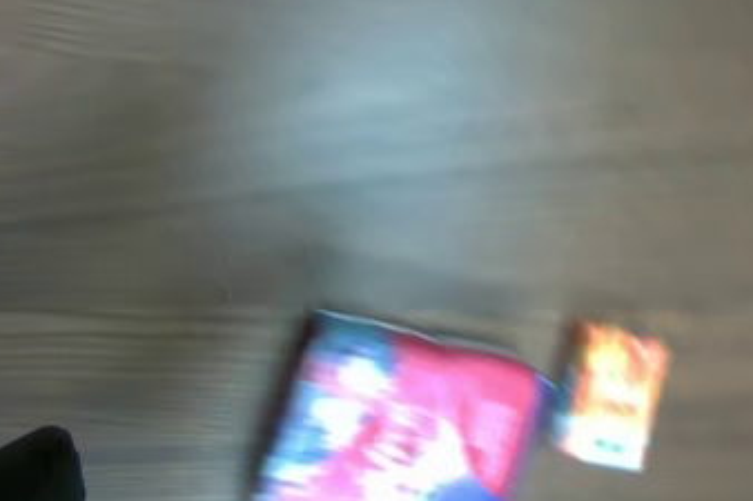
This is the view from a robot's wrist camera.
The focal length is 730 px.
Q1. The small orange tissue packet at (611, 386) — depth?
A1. 40.3 centimetres.

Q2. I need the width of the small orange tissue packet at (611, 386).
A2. 5.4 centimetres.

